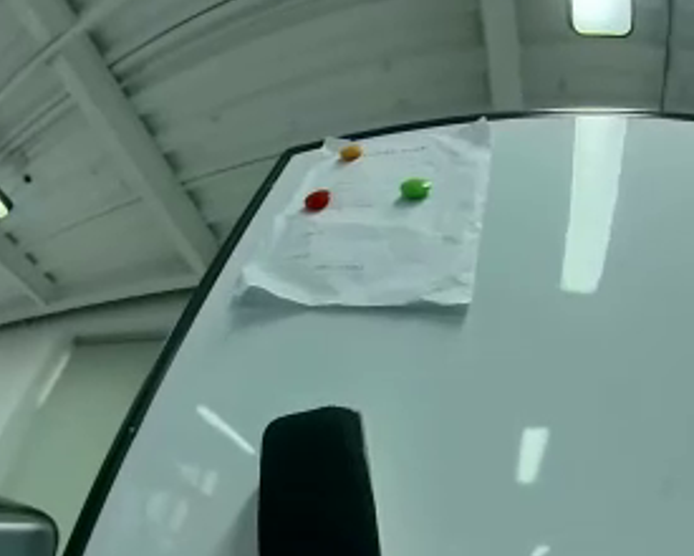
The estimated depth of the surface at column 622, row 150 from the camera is 35.5 centimetres.
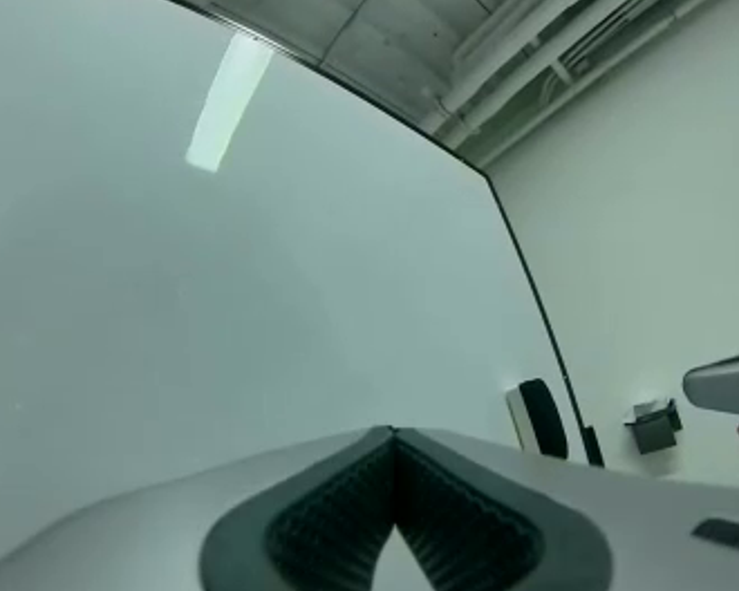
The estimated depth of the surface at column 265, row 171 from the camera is 31.5 centimetres.
